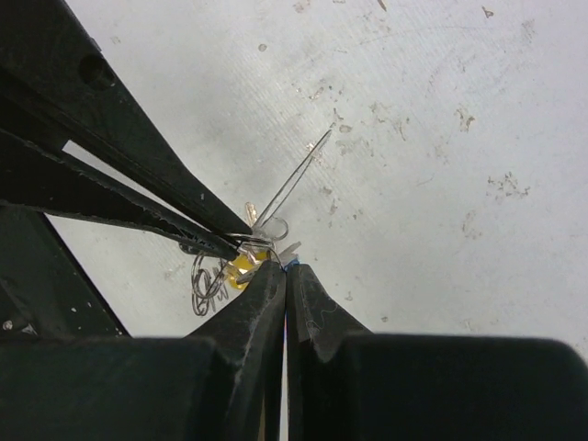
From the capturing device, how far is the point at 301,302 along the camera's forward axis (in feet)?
0.328

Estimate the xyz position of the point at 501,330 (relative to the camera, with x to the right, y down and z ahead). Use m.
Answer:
(0.185, 0.098, 0.355)

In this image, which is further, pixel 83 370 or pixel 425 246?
pixel 425 246

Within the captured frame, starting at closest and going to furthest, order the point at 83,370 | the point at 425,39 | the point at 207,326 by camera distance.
the point at 83,370 < the point at 207,326 < the point at 425,39

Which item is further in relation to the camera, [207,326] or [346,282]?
[346,282]

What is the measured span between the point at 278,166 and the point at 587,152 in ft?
0.897

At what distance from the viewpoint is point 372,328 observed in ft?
1.160

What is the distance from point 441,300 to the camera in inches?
13.91

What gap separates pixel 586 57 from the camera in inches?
13.63

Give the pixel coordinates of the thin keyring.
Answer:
(296, 179)

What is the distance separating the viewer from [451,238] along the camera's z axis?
0.351 metres

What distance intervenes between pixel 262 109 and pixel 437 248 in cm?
19.6

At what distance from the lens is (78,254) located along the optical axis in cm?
35.0

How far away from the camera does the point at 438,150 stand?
34.8 centimetres

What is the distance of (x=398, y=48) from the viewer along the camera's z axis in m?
0.344

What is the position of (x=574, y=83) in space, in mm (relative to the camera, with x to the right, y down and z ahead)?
(247, -121, 347)

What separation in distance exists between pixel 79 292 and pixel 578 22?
1.637 feet

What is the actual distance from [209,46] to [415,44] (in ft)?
0.585
